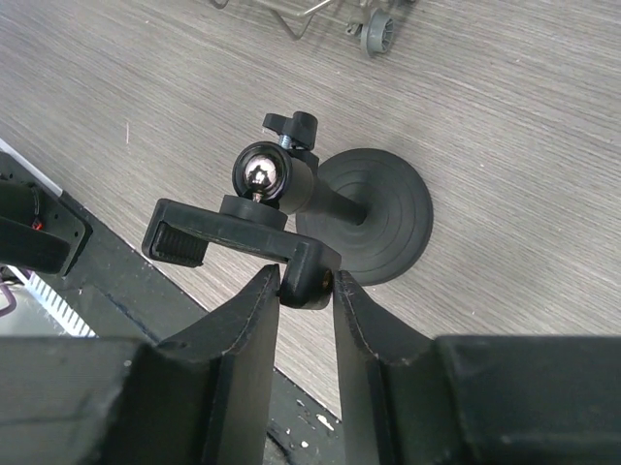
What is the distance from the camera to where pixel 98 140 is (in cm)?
42.8

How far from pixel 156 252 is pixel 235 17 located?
317 mm

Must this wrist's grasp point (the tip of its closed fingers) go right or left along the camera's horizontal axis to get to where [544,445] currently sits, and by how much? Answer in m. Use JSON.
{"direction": "right", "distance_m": 0.021}

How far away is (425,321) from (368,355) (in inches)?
9.68

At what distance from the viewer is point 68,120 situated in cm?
44.8

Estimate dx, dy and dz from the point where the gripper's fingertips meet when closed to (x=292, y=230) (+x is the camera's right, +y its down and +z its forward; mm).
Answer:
(-14, -20, 186)

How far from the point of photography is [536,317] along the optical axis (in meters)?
0.266

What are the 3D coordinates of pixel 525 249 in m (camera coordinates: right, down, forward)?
(0.154, 0.012, 0.271)

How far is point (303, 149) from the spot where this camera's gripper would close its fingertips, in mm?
59

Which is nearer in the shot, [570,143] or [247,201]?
[247,201]

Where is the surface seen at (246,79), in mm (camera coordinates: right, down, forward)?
(-63, -146, 364)

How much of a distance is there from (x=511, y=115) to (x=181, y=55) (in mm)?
321

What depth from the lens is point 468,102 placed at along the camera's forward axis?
0.292 metres

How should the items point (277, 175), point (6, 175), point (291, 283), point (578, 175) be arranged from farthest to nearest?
1. point (6, 175)
2. point (578, 175)
3. point (277, 175)
4. point (291, 283)

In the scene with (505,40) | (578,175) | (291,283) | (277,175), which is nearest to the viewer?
(291,283)

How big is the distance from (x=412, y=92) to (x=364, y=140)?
0.178 ft

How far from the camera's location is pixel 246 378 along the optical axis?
76mm

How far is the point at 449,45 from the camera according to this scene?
29.9cm

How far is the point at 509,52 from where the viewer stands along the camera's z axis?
28.3 cm

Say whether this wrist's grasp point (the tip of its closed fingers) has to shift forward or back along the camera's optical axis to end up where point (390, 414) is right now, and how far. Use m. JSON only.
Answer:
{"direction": "back", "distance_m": 0.096}

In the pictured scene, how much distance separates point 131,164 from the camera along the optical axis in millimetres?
408

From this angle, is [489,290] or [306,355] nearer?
[489,290]

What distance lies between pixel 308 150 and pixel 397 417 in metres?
0.138

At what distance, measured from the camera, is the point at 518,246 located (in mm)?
273

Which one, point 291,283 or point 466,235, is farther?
point 466,235

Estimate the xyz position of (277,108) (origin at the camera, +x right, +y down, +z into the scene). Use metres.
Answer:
(-0.031, -0.114, 0.349)

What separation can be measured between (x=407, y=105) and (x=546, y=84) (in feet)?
0.327
